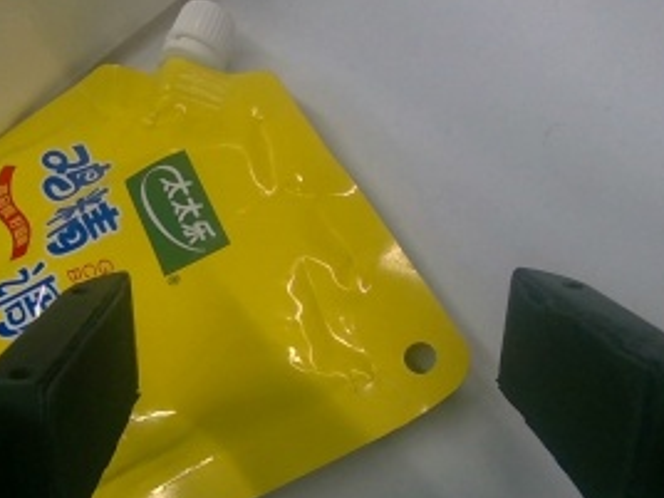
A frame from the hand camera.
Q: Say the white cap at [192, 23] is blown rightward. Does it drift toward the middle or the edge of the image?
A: The middle.
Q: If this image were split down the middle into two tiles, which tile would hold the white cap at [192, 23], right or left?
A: Left.
